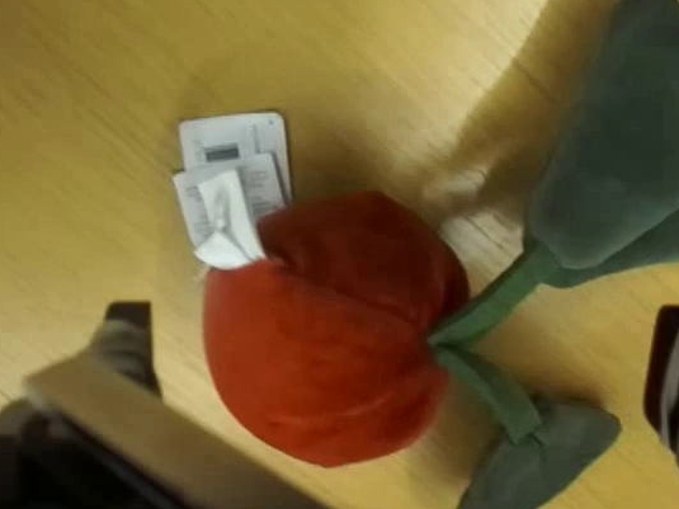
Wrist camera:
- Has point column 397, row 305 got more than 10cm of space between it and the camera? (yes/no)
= yes
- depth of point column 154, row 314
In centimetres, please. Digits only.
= 30.7
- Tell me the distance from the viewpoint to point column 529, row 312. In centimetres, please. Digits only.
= 31.5
